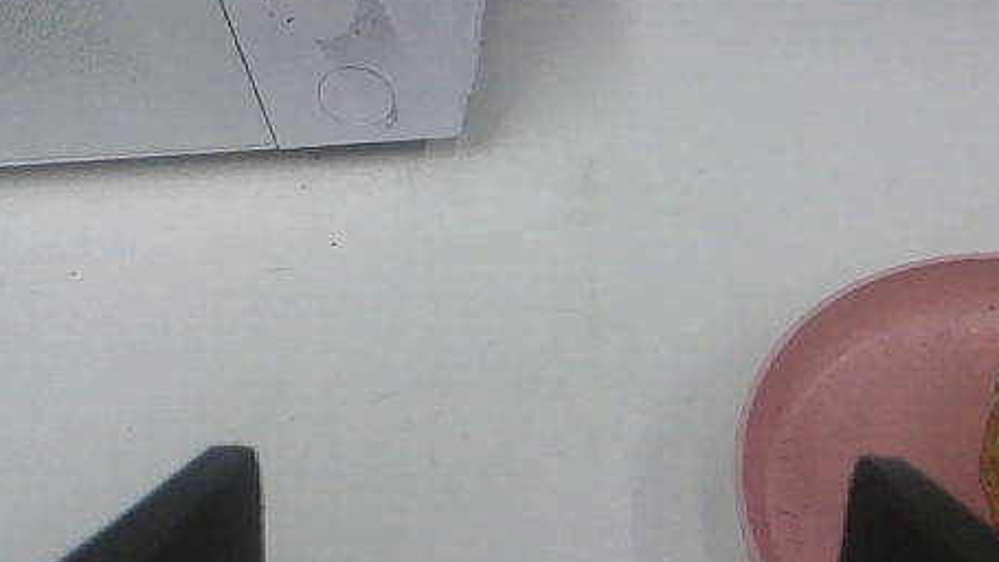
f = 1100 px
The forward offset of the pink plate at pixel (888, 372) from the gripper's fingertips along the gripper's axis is 26.8cm.
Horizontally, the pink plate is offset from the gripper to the right.
